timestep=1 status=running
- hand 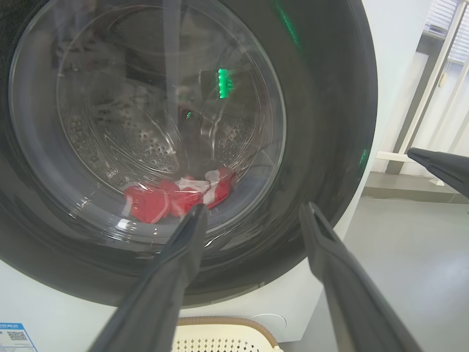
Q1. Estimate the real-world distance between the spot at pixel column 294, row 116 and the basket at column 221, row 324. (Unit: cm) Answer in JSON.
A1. {"answer_cm": 37.1}

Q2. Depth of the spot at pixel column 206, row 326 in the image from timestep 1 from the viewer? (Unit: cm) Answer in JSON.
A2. {"answer_cm": 41.2}

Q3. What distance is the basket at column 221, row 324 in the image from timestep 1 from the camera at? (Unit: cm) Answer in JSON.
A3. {"answer_cm": 41.3}

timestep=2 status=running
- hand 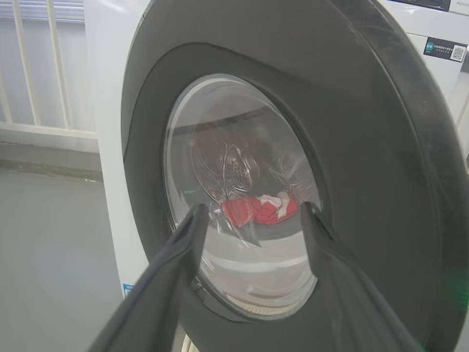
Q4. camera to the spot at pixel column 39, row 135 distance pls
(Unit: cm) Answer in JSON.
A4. {"answer_cm": 134.2}

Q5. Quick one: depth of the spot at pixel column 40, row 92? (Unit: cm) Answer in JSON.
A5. {"answer_cm": 114.6}

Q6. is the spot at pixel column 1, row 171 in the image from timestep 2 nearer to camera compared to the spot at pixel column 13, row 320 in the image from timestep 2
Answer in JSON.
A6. {"answer": false}

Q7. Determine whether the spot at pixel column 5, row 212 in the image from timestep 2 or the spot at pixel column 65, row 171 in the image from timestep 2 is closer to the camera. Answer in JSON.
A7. {"answer": "spot at pixel column 5, row 212 in the image from timestep 2"}

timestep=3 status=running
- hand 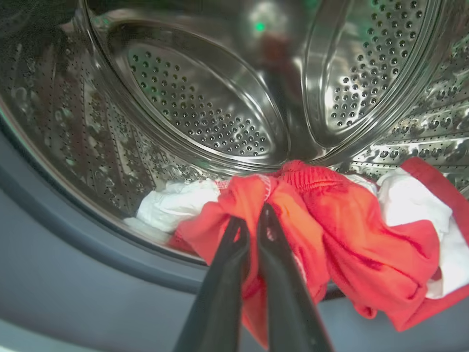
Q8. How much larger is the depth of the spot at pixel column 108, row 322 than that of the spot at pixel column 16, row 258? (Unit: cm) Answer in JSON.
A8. {"answer_cm": 2.4}

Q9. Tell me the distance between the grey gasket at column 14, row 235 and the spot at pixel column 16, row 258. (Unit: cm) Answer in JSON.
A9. {"answer_cm": 1.3}

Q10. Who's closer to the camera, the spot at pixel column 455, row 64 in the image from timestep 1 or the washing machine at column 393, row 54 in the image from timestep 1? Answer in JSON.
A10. {"answer": "washing machine at column 393, row 54 in the image from timestep 1"}

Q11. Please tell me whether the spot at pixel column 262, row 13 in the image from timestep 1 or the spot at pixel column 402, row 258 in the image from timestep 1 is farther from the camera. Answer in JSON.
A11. {"answer": "spot at pixel column 402, row 258 in the image from timestep 1"}

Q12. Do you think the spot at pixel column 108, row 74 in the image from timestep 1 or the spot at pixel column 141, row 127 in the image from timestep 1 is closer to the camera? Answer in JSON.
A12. {"answer": "spot at pixel column 108, row 74 in the image from timestep 1"}

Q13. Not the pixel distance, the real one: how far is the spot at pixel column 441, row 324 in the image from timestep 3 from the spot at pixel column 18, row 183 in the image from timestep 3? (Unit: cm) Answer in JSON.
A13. {"answer_cm": 26.3}

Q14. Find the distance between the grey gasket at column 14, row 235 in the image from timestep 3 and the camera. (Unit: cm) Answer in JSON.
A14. {"answer_cm": 13.3}

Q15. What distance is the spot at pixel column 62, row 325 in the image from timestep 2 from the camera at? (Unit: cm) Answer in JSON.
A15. {"answer_cm": 60.0}

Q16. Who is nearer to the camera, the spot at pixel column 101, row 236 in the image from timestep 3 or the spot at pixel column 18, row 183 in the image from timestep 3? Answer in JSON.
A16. {"answer": "spot at pixel column 18, row 183 in the image from timestep 3"}

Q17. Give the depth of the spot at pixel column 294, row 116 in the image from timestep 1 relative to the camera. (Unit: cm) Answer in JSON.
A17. {"answer_cm": 25.3}

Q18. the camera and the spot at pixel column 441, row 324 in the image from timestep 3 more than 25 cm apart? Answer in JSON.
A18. {"answer": false}

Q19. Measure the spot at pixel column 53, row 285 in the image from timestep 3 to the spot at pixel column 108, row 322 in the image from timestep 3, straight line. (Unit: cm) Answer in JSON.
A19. {"answer_cm": 4.1}

